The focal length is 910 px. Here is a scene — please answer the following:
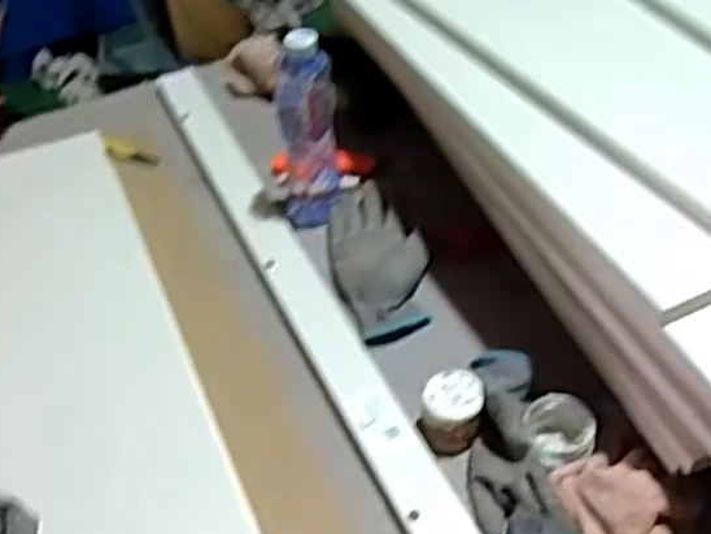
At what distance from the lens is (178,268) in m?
0.953

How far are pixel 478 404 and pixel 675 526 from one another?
191 millimetres

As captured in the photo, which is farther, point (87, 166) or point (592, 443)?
point (87, 166)

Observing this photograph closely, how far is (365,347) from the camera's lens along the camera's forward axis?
34.84 inches

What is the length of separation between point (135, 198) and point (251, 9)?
5.558 ft

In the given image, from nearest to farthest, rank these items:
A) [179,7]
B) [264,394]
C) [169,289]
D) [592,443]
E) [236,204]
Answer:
[592,443], [264,394], [169,289], [236,204], [179,7]

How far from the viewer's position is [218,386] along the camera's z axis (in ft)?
2.738

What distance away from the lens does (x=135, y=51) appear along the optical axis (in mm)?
2399

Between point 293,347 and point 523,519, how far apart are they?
29.0 cm

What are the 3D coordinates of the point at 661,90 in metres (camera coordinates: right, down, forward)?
(0.302, -0.175, 0.887)

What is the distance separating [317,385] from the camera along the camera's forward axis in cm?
84.9

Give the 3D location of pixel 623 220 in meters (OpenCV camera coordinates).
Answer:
(0.219, -0.038, 0.731)

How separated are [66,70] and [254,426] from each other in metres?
1.880

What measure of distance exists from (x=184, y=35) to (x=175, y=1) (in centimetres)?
8.7

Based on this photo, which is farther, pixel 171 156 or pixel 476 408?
pixel 171 156

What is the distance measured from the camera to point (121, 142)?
112.2 cm

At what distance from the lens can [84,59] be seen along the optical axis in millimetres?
2436

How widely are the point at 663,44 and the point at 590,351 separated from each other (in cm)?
34.2

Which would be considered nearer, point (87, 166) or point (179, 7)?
point (87, 166)

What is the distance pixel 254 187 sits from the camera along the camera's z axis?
106.7 centimetres

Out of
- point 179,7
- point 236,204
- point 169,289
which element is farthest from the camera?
point 179,7

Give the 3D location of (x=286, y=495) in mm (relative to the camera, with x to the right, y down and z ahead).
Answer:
(-58, 192, 760)

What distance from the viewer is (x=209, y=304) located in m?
0.916
